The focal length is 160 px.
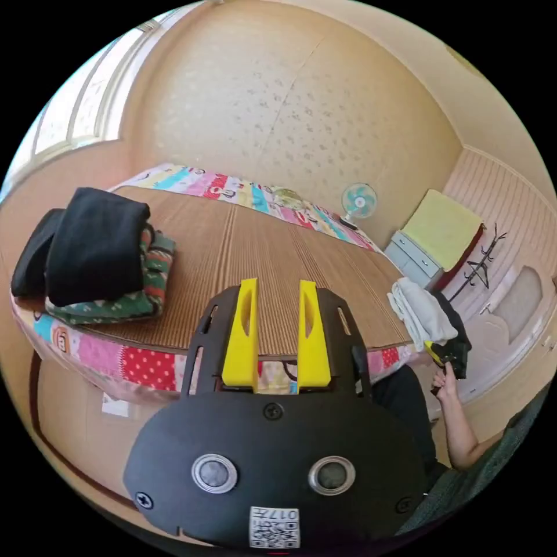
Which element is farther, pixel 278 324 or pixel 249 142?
pixel 249 142

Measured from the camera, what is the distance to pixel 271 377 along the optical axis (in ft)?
0.92

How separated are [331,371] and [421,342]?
0.75 m

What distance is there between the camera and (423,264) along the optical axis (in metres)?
1.51

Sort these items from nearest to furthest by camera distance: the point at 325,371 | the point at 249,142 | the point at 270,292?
the point at 325,371, the point at 270,292, the point at 249,142

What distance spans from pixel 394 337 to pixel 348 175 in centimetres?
161.8

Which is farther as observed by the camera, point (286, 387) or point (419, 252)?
point (419, 252)

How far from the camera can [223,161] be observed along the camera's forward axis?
1.18 metres

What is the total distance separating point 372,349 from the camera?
16.02 inches

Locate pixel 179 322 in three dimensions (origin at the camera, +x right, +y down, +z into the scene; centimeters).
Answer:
(-19.4, 7.4, 27.3)

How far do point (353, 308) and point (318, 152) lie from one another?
4.909ft

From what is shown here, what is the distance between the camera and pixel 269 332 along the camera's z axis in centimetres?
33.9

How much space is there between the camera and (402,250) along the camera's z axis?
5.920ft

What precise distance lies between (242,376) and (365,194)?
172.0 cm

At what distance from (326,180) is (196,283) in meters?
1.62

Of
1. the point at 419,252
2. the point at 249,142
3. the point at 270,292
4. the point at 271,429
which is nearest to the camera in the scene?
the point at 271,429

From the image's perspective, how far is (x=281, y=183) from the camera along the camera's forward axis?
1.40 metres

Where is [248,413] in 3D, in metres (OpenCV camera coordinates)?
(-0.011, 0.044, 0.045)

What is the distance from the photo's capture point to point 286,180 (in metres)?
1.39

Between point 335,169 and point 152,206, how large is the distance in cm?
158.2

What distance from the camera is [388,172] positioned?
135.5 centimetres

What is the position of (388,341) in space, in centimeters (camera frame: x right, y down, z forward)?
(35.9, 19.1, 45.9)

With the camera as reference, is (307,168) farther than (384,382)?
Yes
